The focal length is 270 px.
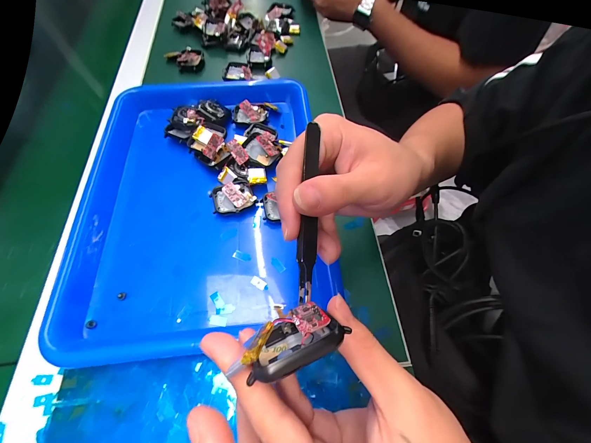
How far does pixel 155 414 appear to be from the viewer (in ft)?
0.694

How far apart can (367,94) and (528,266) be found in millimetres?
523

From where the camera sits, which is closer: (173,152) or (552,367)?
(552,367)

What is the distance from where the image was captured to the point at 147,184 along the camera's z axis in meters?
0.311

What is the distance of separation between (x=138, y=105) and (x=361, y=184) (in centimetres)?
34.4

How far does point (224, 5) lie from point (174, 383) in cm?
57.1

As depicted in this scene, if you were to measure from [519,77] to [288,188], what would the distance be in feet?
0.884

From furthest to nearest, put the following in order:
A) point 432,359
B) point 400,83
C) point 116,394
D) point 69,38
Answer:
point 69,38 > point 400,83 > point 432,359 > point 116,394

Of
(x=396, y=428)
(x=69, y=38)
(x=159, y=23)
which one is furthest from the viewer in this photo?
(x=69, y=38)

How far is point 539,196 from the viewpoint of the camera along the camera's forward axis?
24.2 centimetres

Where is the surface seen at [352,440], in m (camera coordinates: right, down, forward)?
(0.030, 0.116, 0.142)

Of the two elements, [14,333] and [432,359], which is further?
[432,359]

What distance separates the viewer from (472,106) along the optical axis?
288 mm

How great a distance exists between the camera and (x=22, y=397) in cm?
21.9

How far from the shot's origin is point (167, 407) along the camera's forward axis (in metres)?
0.214

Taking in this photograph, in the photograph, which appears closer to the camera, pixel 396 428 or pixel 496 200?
pixel 396 428

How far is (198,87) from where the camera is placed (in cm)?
36.3

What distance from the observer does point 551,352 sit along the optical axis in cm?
24.3

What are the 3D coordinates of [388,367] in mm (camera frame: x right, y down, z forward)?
(44, 70, 128)

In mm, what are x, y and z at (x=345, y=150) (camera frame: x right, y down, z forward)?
(32, -45, 170)

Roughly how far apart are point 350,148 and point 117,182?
28.0cm

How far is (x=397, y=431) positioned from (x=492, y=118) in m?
0.297

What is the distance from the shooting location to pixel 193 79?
43.3 centimetres
